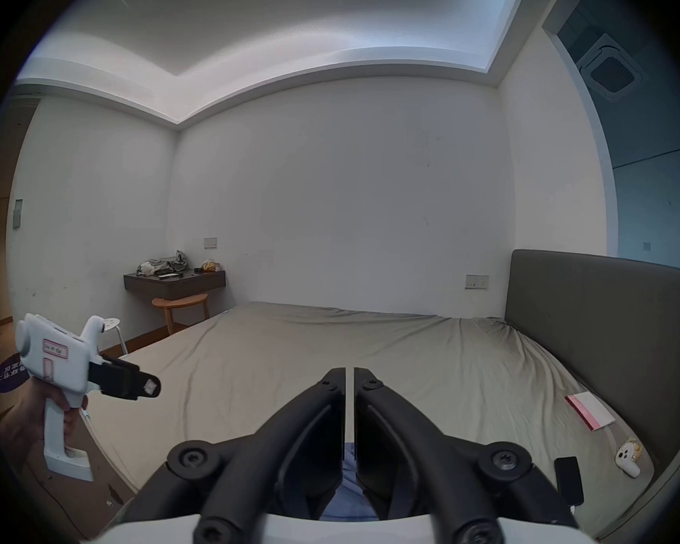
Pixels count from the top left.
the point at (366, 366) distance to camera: 82 cm
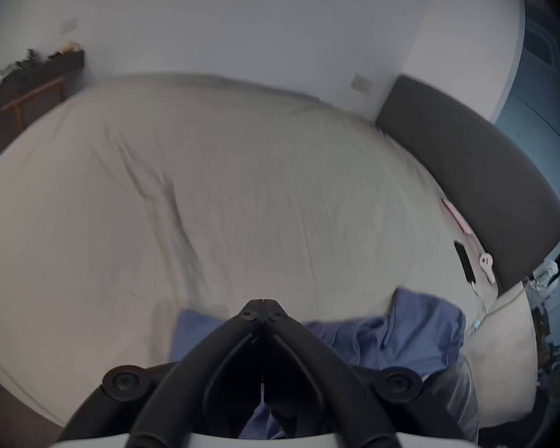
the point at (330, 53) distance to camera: 94 cm
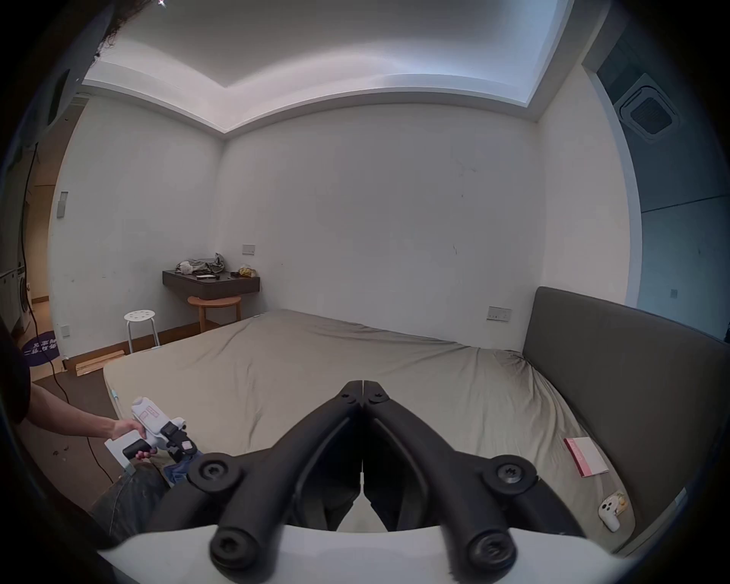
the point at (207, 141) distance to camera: 164 cm
